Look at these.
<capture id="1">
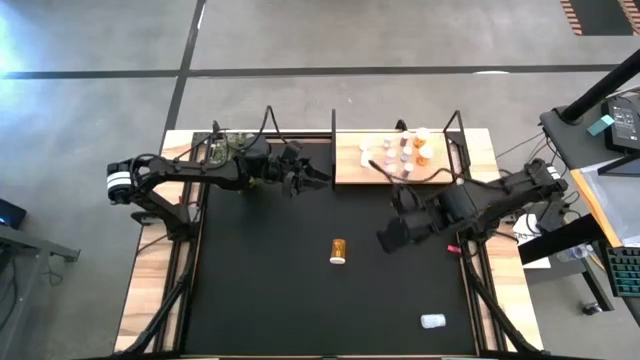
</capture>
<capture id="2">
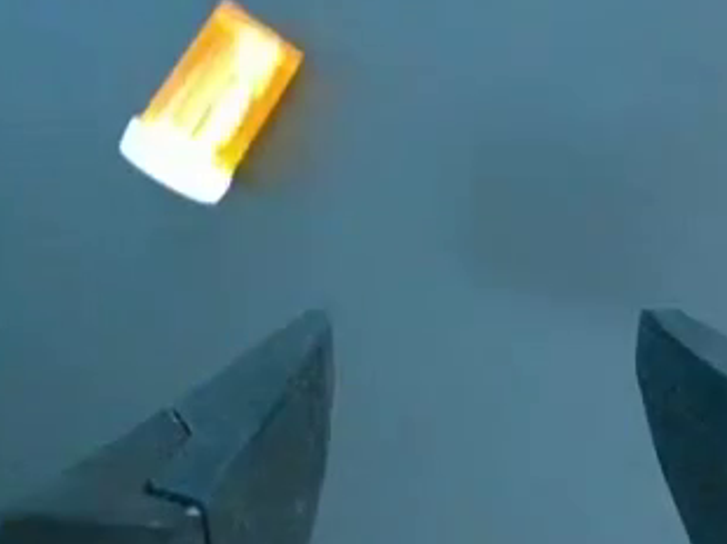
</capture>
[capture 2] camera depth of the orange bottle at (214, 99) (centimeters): 30.3
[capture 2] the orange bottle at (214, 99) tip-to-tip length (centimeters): 7.5
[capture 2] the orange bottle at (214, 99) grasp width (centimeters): 4.3
